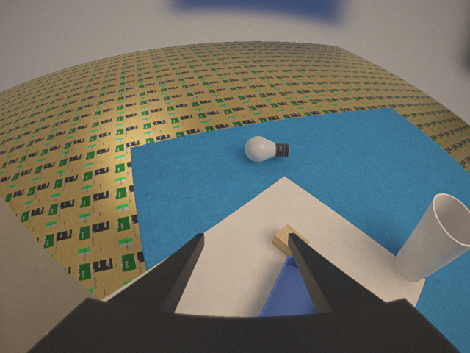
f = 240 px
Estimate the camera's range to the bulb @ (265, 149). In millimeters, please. The estimated depth of the bulb @ (265, 149) from the camera is 404 mm.
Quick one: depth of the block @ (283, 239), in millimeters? The block @ (283, 239) appears at a camera distance of 292 mm.
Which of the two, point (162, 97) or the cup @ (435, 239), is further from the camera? Comparing point (162, 97) with the cup @ (435, 239), the object at greater depth is point (162, 97).
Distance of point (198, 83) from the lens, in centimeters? From the viewpoint of this photo, point (198, 83) is 248.0 cm away.
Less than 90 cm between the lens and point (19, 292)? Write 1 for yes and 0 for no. 1
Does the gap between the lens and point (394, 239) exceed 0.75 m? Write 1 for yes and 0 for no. 0
